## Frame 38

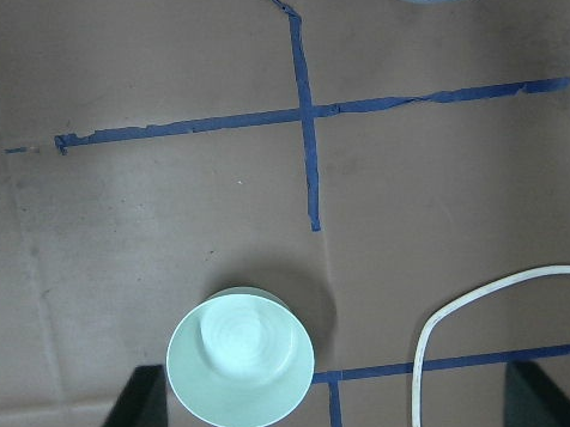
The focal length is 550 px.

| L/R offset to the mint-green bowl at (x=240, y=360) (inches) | left by 2.3 |
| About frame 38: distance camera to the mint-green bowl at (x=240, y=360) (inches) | 19.3 |
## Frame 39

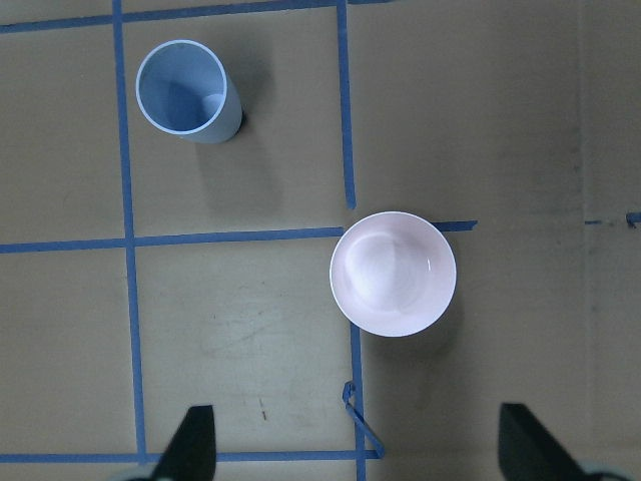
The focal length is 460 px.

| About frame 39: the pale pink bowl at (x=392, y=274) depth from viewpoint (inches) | 19.0 |
